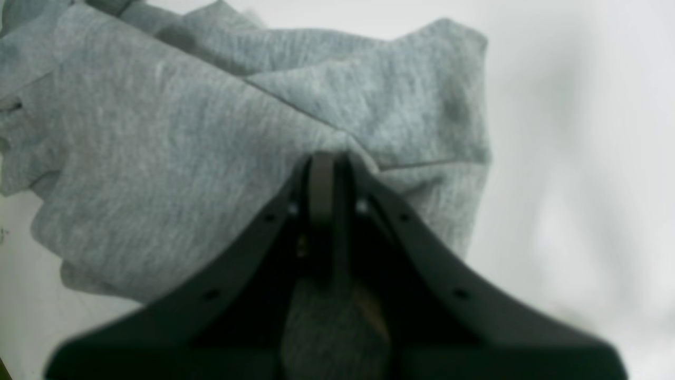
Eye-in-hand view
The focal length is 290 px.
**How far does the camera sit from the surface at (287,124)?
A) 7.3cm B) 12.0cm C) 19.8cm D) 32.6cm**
B) 12.0cm

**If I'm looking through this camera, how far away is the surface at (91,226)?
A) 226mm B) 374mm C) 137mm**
C) 137mm

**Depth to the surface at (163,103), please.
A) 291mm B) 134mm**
B) 134mm

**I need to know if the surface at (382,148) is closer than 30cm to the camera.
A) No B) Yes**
B) Yes

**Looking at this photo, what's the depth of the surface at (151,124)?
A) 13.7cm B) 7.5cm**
A) 13.7cm

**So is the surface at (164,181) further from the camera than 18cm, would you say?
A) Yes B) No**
B) No

